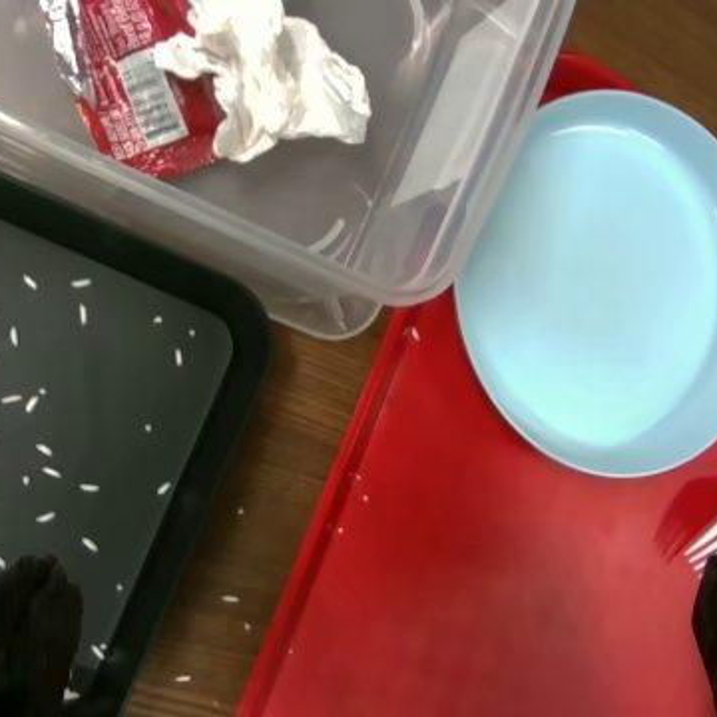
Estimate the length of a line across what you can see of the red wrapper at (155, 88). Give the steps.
True span ≈ 4.2 cm
Edge pixels: (94, 88), (210, 88)
Span in pixels = 210 - 94 = 116 px
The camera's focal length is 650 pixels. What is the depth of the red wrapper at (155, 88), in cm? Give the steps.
Distance from the camera = focal length · true span / span in pixels = 650 · 4.2 / 116 = 23.5 cm
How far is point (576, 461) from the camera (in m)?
0.31
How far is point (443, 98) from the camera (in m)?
0.26
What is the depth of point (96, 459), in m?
0.25
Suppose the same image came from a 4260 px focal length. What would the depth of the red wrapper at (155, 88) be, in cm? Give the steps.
Distance from the camera = focal length · true span / span in pixels = 4260 · 4.2 / 116 = 154.2 cm
